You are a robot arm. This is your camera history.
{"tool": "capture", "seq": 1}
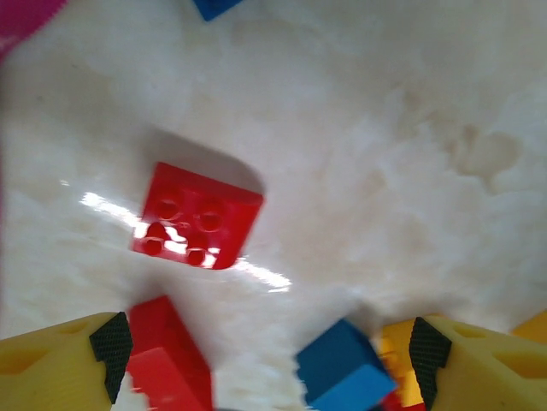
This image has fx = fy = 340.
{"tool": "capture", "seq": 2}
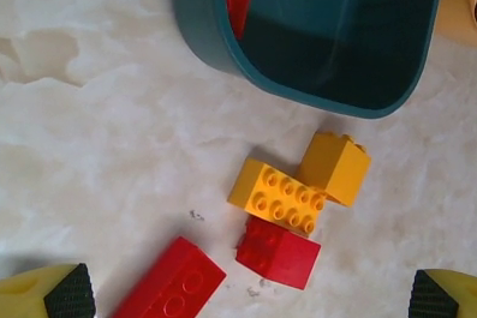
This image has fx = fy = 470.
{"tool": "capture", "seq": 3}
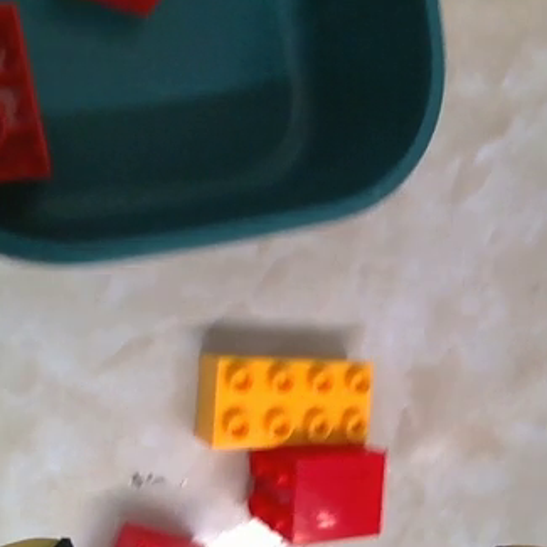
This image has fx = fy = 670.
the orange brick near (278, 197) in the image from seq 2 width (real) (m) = 0.031
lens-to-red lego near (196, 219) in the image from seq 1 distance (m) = 0.125
